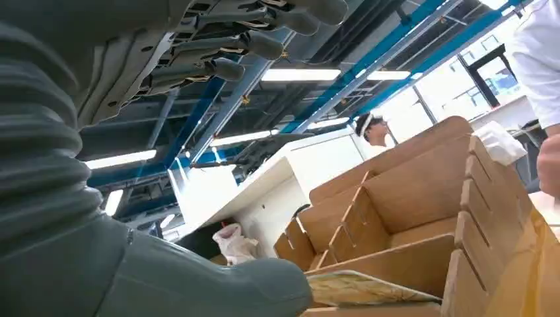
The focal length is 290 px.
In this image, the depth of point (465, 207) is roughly 14 cm.
